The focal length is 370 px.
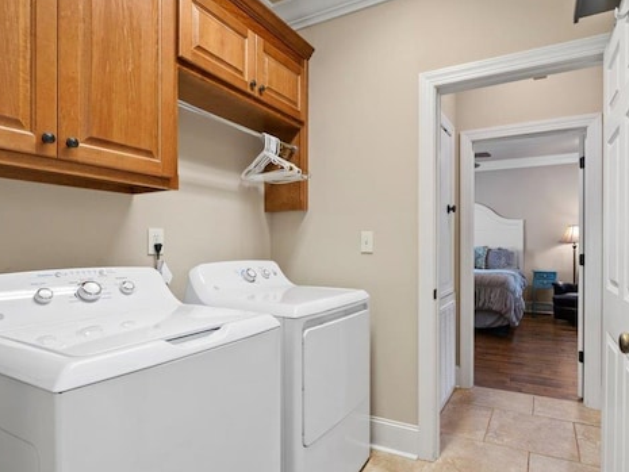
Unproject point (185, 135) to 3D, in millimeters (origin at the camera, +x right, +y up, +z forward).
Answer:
(-657, 523, 2058)

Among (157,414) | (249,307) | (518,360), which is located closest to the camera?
(157,414)

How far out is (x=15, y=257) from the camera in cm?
146

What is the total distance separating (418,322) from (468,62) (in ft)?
4.61

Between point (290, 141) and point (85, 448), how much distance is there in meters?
1.89

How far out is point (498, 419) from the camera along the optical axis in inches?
93.9

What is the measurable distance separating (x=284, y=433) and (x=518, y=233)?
603 centimetres

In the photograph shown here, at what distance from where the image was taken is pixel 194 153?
2.10 m

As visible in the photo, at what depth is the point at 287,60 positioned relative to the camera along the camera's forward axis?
2.21 metres

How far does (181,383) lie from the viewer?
1.04 meters

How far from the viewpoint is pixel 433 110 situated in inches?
78.2

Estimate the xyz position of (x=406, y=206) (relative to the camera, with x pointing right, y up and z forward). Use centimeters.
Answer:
(53, 17, 206)

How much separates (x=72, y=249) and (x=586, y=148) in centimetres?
322

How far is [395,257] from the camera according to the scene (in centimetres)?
210

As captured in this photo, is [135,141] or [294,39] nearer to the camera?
[135,141]

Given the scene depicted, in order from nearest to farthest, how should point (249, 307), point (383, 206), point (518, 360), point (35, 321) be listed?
point (35, 321) → point (249, 307) → point (383, 206) → point (518, 360)

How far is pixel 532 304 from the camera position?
582 centimetres

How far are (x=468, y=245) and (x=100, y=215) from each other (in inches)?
102

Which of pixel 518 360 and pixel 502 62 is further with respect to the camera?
pixel 518 360

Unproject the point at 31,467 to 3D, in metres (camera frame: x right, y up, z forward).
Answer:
(-0.61, -0.50, 0.88)

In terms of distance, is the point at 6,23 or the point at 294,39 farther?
the point at 294,39

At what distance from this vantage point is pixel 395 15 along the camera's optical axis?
212cm

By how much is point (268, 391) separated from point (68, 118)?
1.09 metres
